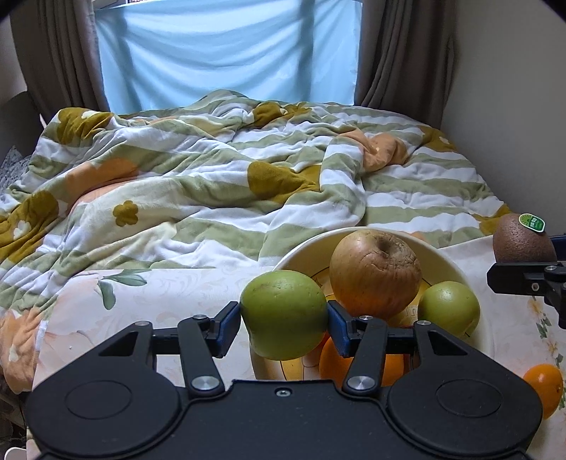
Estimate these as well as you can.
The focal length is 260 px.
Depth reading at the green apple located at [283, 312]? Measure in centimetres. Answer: Maybe 12.1 centimeters.
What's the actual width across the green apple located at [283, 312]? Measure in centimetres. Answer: Approximately 4.2 centimeters.
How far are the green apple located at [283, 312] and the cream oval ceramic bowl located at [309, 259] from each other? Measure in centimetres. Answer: It's about 10.3 centimeters.
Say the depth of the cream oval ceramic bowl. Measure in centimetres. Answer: Roughly 22.0 centimeters.
